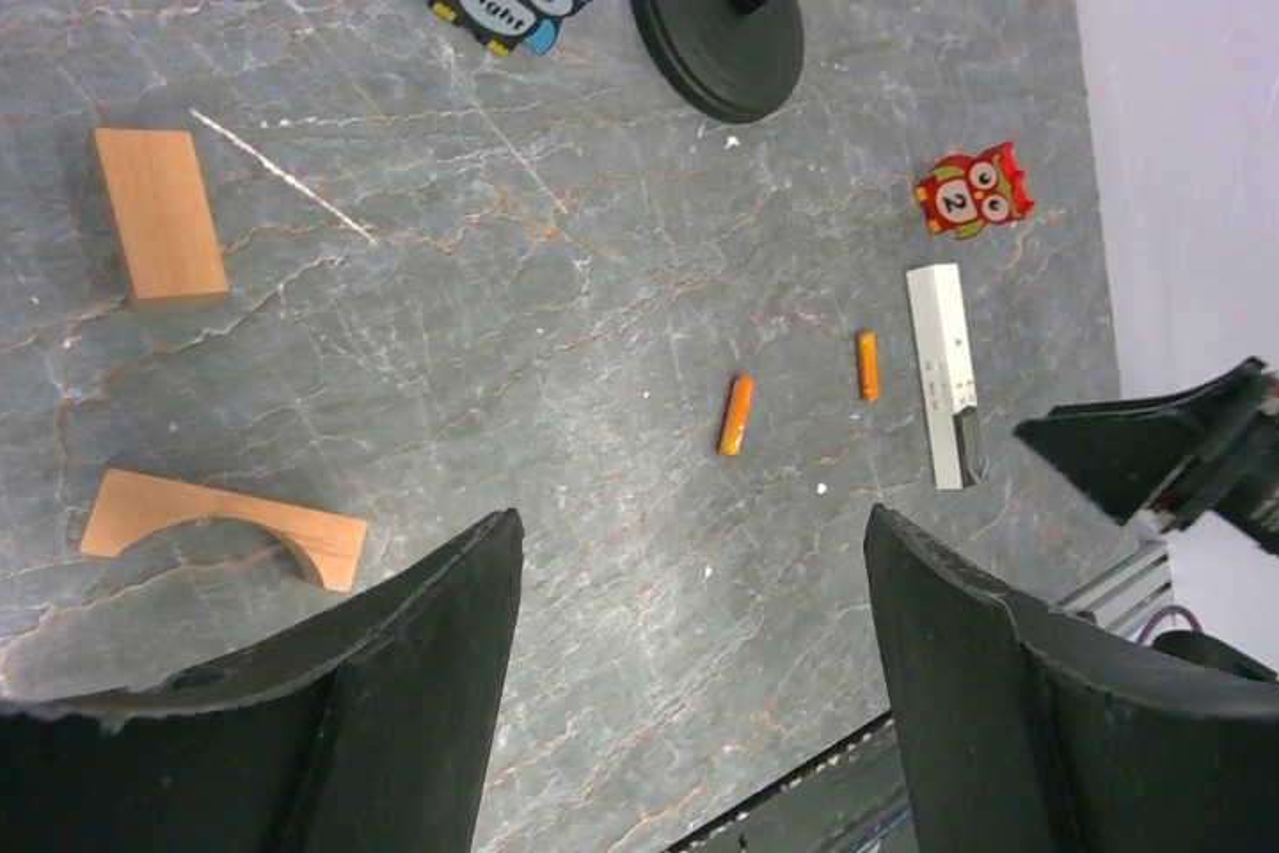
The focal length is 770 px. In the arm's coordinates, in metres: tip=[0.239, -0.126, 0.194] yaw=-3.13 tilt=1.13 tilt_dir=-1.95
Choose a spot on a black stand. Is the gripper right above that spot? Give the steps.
Black stand: at (722, 43)
Going straight down, the gripper lands at: (389, 520)
Error right in the image ≈ 0.149 m
Error up in the image ≈ 0.245 m
Image right, in the arm's axes = (cos(yaw), sin(yaw)) = (cos(-3.13), sin(-3.13)) = (-1.000, -0.012)
Image up, in the arm's axes = (-sin(yaw), cos(yaw)) = (0.012, -1.000)
Move = error right * image right + error up * image up = 0.149 * (-1.000, -0.012) + 0.245 * (0.012, -1.000) = (-0.146, -0.247) m
Goal = tip + move = (0.239, -0.126) + (-0.146, -0.247) = (0.093, -0.373) m
Length of the move = sqrt((-0.146)^2 + (-0.247)^2) = 0.287 m
Lined up (within 0.02 m)? 0.287 >= 0.02, so no
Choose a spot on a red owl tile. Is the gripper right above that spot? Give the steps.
Red owl tile: at (972, 191)
Going straight down, the gripper lands at: (389, 520)
Error right in the image ≈ 0.355 m
Error up in the image ≈ 0.216 m
Image right, in the arm's axes = (cos(yaw), sin(yaw)) = (cos(-3.13), sin(-3.13)) = (-1.000, -0.012)
Image up, in the arm's axes = (-sin(yaw), cos(yaw)) = (0.012, -1.000)
Move = error right * image right + error up * image up = 0.355 * (-1.000, -0.012) + 0.216 * (0.012, -1.000) = (-0.352, -0.220) m
Goal = tip + move = (0.239, -0.126) + (-0.352, -0.220) = (-0.113, -0.346) m
Length of the move = sqrt((-0.352)^2 + (-0.220)^2) = 0.415 m
Lined up (within 0.02 m)? 0.415 >= 0.02, so no
